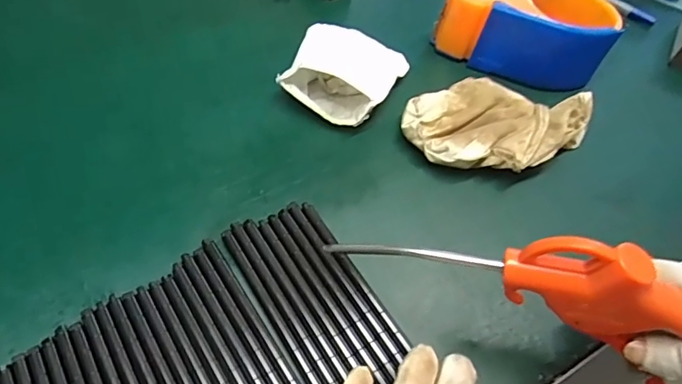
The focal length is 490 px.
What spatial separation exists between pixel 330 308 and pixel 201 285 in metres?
0.079

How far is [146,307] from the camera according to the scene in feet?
0.944

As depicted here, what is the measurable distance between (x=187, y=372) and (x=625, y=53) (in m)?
0.478

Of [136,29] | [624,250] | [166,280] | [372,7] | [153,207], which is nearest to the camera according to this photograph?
[624,250]

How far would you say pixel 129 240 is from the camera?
315mm

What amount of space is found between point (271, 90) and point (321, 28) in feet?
0.224

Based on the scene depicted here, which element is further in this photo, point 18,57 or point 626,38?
point 626,38

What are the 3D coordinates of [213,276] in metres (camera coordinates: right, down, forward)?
(-0.079, 0.051, 0.302)

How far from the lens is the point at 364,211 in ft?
1.125

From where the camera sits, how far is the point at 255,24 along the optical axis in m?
0.446

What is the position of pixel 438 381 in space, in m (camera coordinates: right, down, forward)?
(0.051, 0.100, 0.274)

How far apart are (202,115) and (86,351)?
18.4cm

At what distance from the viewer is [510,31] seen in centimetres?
40.0

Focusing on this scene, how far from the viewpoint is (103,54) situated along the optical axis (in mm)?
414

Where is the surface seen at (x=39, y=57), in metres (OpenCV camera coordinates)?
(-0.262, -0.117, 0.404)

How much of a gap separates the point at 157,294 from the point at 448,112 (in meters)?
0.240

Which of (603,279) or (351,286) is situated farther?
(351,286)

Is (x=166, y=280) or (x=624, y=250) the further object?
(x=166, y=280)

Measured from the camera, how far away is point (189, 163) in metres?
0.351

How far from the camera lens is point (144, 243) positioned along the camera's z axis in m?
0.314

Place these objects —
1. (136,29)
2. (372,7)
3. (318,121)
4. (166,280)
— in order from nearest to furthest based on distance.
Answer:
(166,280) < (318,121) < (136,29) < (372,7)

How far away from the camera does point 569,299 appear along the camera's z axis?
254 millimetres
